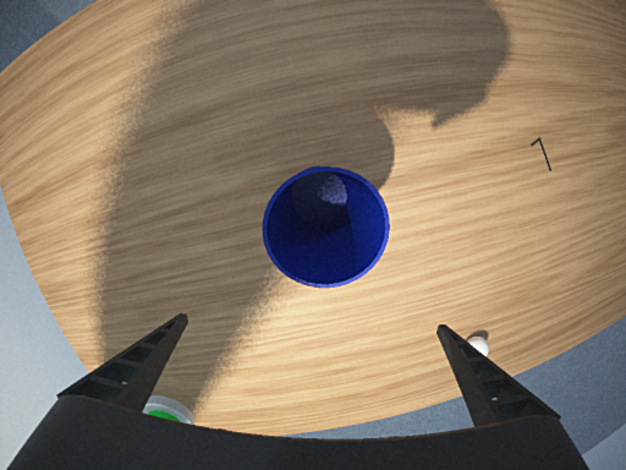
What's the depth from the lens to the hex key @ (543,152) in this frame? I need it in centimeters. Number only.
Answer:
28.1
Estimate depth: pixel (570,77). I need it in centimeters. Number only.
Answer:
25.0
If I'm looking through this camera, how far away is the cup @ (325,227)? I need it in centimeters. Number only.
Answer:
29.2
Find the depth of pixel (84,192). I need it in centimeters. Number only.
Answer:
28.2
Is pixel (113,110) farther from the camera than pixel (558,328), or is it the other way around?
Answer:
pixel (558,328)
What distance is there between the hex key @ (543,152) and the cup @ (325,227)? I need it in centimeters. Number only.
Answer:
27.0
